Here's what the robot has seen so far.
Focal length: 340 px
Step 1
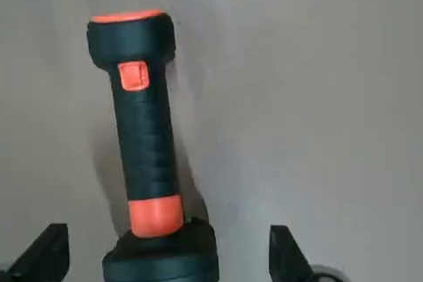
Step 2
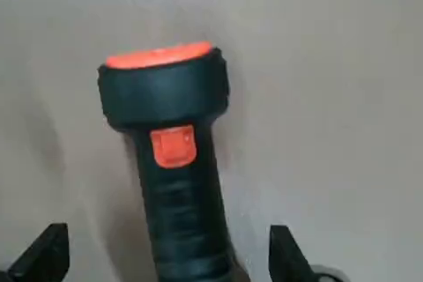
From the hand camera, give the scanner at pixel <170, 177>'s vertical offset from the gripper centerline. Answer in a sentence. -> On the wrist cam picture, the scanner at pixel <170, 177> is away from where the fingers aim, vertically, by 3.3 cm up.
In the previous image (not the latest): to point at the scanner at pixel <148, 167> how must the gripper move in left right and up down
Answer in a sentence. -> To point right at the scanner at pixel <148, 167>, I need to shift 1.5 cm left and 1.9 cm up.
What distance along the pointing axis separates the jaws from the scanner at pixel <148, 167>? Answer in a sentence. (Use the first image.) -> Ignoring sideways offset, the scanner at pixel <148, 167> is ahead of the fingertips along the gripper's axis by 4.0 cm.
